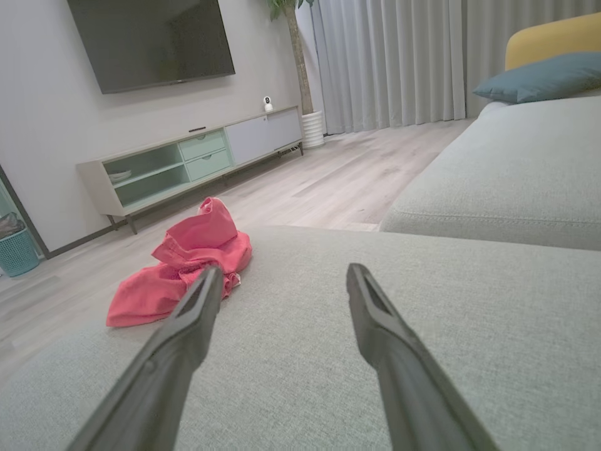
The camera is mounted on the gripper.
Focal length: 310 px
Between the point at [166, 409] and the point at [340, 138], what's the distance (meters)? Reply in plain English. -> 3.93 metres
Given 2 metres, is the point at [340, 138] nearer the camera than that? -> no
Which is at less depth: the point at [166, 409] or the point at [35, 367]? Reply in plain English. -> Pretty sure it's the point at [166, 409].
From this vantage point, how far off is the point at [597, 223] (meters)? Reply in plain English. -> About 0.44 metres from the camera.
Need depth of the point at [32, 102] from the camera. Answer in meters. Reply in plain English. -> The depth is 1.76 metres.
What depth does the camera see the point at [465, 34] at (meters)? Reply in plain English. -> Around 3.12 metres.
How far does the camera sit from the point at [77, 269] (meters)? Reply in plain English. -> Depth: 1.61 metres.
